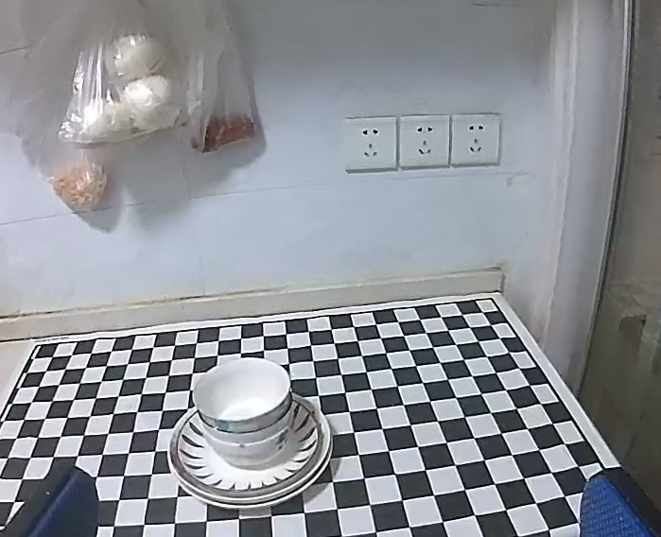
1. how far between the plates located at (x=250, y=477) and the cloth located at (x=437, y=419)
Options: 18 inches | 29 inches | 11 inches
11 inches
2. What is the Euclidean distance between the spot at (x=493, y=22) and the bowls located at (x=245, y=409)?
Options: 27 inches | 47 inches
27 inches
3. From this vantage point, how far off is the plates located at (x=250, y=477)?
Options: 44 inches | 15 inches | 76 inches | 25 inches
25 inches
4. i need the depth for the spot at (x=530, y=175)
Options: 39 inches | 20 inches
39 inches
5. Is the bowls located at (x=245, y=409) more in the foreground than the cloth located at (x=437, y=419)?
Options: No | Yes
Yes
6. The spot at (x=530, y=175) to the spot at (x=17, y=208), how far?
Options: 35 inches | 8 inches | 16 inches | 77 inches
35 inches
